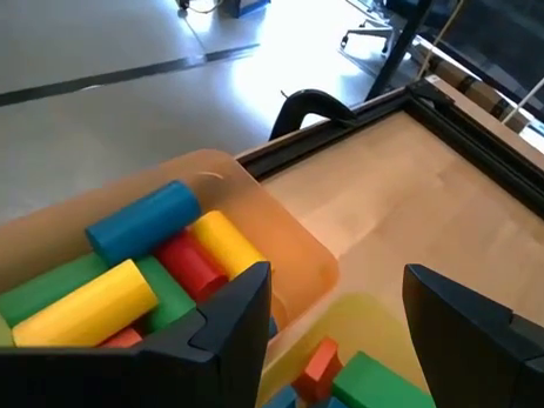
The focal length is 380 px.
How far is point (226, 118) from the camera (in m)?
1.829
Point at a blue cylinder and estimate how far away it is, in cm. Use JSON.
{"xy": [123, 236], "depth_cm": 21.1}
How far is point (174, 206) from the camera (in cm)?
22.8
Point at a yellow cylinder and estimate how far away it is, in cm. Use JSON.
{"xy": [232, 248], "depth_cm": 25.5}
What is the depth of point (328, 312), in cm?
22.1
